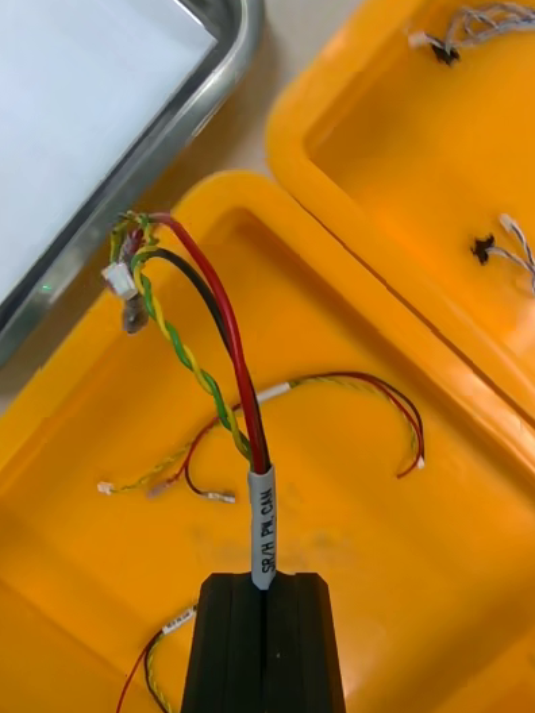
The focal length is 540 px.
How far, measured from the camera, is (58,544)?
327 millimetres

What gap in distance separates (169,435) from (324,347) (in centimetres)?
10.2

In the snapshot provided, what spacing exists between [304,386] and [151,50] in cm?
19.2

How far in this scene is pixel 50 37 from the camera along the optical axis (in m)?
0.257

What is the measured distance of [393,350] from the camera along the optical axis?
0.238 meters

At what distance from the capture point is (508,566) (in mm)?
331

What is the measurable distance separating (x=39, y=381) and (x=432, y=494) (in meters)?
0.226

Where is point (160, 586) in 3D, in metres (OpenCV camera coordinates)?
(-0.066, 0.142, 0.334)

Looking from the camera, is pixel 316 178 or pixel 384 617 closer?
pixel 316 178

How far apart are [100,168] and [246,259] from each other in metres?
0.089

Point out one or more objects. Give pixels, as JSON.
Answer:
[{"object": "cable", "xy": [238, 349]}]

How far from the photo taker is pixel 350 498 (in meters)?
0.319

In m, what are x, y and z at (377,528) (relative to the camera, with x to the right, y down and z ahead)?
(0.066, 0.103, 0.324)

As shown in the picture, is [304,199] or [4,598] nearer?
[304,199]

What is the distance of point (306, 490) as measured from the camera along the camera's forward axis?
317 mm

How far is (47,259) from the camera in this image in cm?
28.2

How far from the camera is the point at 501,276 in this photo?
28.6 cm

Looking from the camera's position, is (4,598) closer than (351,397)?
No
